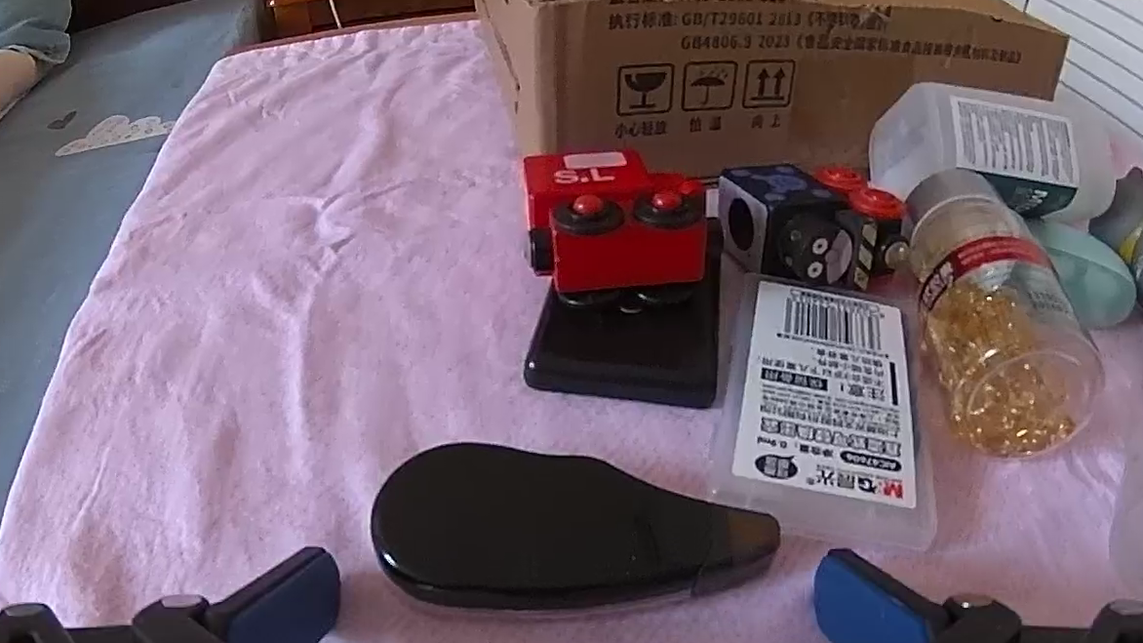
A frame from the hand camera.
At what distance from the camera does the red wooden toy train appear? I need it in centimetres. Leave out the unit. 18.5
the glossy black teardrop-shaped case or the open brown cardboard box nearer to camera glossy black teardrop-shaped case
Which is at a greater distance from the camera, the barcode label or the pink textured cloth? pink textured cloth
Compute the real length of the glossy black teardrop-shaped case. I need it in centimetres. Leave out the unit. 8.5
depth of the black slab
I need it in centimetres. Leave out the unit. 19.1
